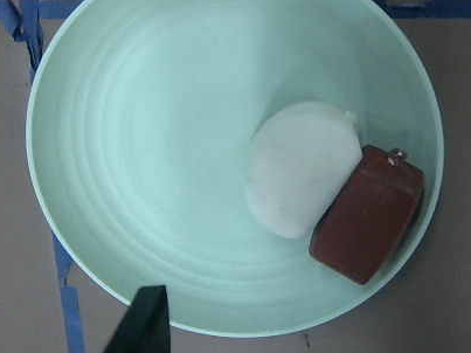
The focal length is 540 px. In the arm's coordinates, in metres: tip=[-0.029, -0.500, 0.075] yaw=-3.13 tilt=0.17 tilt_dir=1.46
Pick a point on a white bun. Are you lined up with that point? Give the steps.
White bun: at (297, 166)
Going straight down, the gripper lands at: (320, 169)
Offset right in the picture ≈ -0.011 m
Offset up in the picture ≈ 0.001 m
Picture right, in the arm's axes = (cos(yaw), sin(yaw)) = (cos(-3.13), sin(-3.13)) = (-1.000, -0.012)
Picture up, in the arm's axes = (-sin(yaw), cos(yaw)) = (0.012, -1.000)
Move = offset right * picture right + offset up * picture up = -0.011 * (-1.000, -0.012) + 0.001 * (0.012, -1.000) = (0.011, -0.001) m
New position = tip + move = (-0.029, -0.500) + (0.011, -0.001) = (-0.018, -0.501) m
Distance to move = sqrt(0.011^2 + (-0.001)^2) = 0.011 m
Lined up (within 0.02 m)? 0.011 < 0.02, so yes
